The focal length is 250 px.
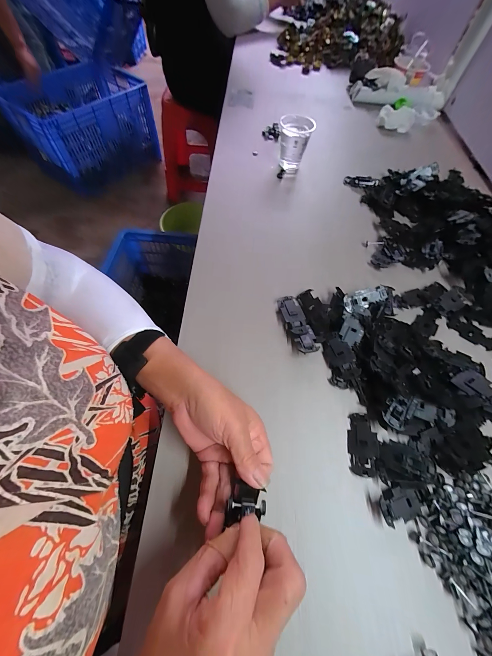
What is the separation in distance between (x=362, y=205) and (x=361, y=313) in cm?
28.0

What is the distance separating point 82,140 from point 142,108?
1.343ft

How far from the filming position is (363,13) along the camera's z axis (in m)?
0.76

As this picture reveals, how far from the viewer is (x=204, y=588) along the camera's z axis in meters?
0.16

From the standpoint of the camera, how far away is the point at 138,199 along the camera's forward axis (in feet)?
5.26

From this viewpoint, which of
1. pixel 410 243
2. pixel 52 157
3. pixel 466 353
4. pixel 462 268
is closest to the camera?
pixel 466 353

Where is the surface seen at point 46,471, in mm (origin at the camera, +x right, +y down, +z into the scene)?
(-127, 92, 159)

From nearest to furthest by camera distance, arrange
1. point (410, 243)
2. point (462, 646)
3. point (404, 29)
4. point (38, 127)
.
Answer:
point (462, 646)
point (410, 243)
point (404, 29)
point (38, 127)

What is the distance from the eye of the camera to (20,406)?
0.511ft

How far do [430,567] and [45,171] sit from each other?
7.327 feet

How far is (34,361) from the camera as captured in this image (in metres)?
0.17

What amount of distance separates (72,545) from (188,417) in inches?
4.34

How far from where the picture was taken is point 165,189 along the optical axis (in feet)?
5.14

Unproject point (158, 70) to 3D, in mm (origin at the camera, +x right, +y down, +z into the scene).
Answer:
(-622, -1838, 1775)

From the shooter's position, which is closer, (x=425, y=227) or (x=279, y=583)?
(x=279, y=583)

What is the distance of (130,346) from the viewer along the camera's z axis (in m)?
0.26

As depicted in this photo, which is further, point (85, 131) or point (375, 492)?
point (85, 131)

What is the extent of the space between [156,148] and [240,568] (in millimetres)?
2086

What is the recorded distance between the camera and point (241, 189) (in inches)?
22.43

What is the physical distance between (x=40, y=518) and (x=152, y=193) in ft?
5.90

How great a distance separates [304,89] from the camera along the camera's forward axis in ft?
2.17

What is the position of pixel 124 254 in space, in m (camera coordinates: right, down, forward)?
(-0.450, -0.275, 0.925)

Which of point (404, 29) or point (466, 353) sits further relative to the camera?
point (404, 29)
